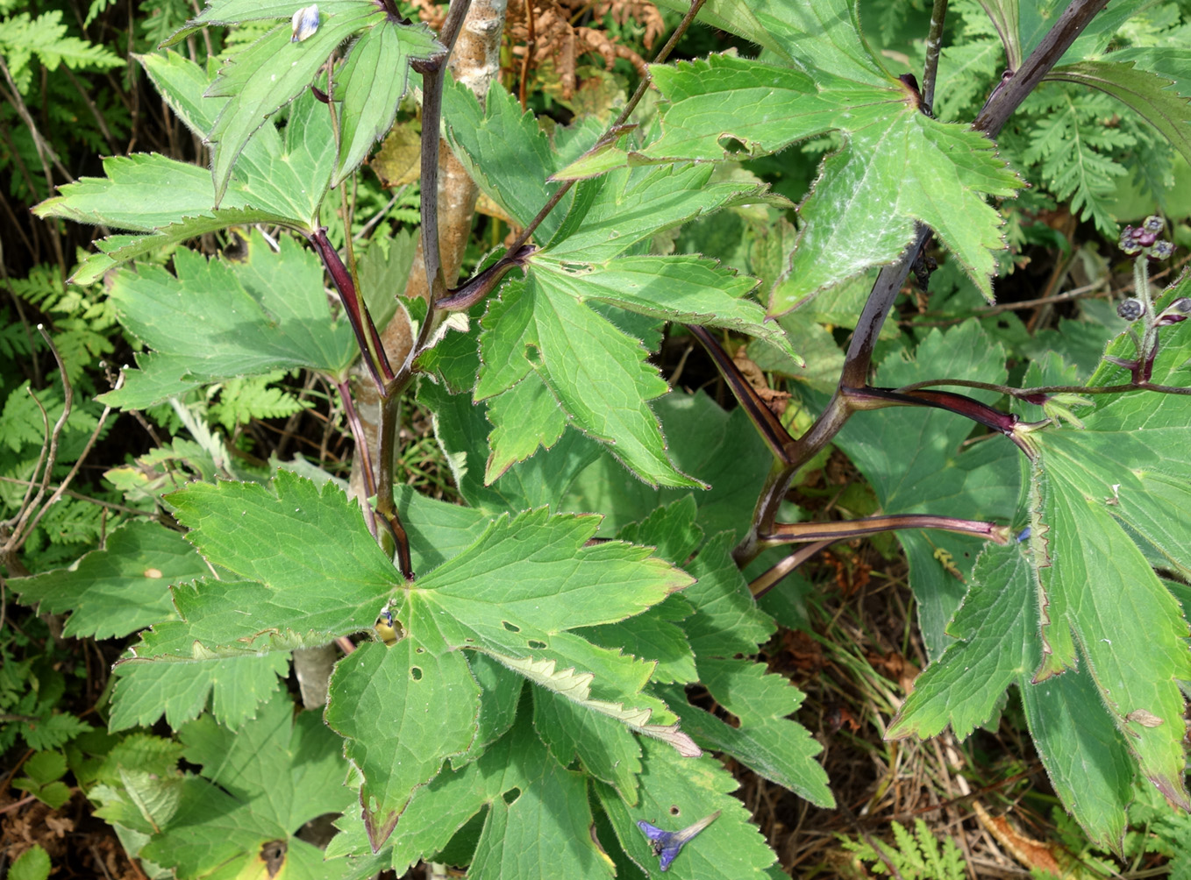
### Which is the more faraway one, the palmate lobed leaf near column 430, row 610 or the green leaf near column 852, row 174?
The palmate lobed leaf.

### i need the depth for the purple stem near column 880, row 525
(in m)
Approximately 0.355 m.

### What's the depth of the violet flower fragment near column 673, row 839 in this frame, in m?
Approximately 0.351 m.

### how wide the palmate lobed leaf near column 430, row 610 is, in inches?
Approximately 5.3 in.

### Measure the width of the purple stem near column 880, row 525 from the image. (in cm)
Approximately 0.5 cm.

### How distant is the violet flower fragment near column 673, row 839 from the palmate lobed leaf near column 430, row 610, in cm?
Approximately 11.2 cm.

